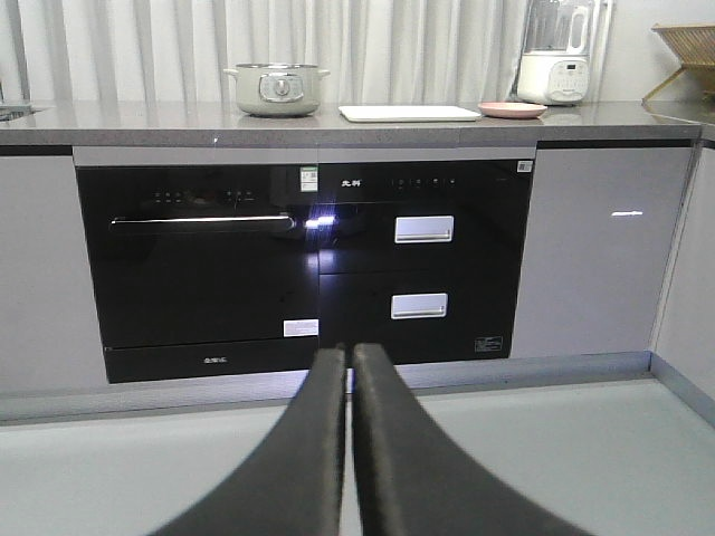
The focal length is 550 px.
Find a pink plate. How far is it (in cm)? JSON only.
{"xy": [512, 108], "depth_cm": 161.9}
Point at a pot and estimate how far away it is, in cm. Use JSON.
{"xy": [277, 89], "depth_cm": 148.3}
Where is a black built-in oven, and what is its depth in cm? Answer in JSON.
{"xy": [200, 269], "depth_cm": 145.3}
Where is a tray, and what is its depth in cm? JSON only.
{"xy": [409, 113], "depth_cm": 163.2}
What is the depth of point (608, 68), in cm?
205.9
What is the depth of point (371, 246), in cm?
151.3
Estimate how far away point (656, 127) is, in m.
1.486
